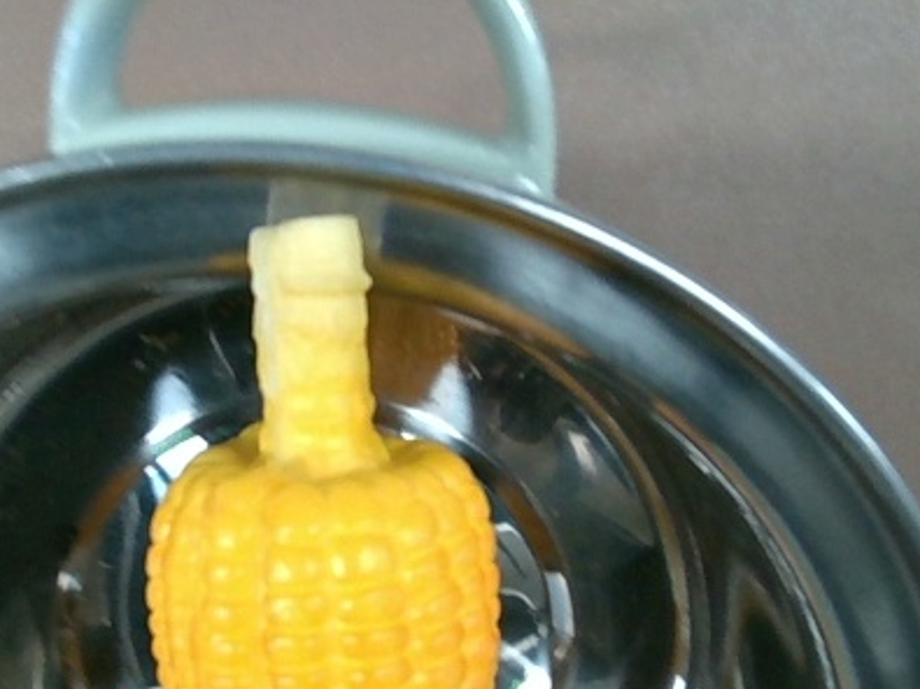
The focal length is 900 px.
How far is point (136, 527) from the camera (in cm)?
20.1
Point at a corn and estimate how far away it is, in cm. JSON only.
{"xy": [320, 555], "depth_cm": 11.6}
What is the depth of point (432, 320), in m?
0.157
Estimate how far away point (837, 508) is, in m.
0.145
